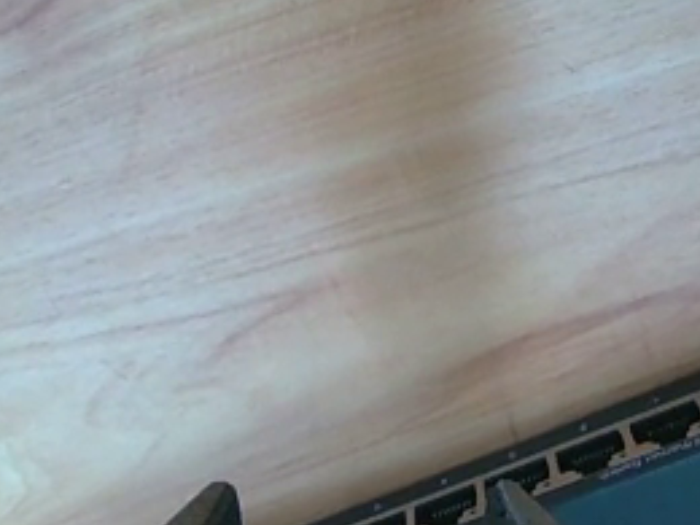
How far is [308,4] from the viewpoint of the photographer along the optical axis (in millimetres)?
176

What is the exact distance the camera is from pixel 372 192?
0.186m

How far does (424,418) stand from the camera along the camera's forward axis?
0.663 ft

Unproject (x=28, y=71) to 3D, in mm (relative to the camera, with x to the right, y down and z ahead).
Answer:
(-55, -32, 182)

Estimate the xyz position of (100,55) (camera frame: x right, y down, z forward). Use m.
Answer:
(-0.042, -0.034, 0.180)

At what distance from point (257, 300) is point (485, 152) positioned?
0.050 metres

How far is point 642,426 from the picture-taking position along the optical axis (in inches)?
7.46

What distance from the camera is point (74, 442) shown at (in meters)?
0.208

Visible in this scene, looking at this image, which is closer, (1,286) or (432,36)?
(432,36)

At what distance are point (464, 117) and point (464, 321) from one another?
0.038m

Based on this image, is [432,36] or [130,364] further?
[130,364]

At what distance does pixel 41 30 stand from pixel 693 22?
0.107 meters

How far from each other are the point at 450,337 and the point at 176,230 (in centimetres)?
5.4

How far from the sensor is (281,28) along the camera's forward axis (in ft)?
0.582

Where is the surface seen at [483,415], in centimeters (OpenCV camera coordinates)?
(2.6, 3.0, 20.1)

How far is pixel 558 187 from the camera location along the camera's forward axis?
0.184 m

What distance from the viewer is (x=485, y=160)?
183 millimetres

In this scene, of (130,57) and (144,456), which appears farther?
(144,456)

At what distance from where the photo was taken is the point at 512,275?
0.190 m

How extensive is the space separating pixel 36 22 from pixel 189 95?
28 mm
